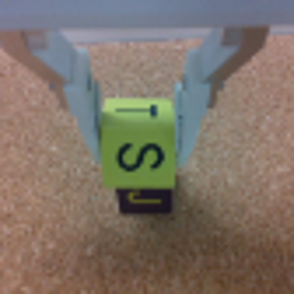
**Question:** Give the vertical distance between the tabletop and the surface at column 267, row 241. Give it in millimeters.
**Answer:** 0

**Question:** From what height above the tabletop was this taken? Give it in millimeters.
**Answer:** 211

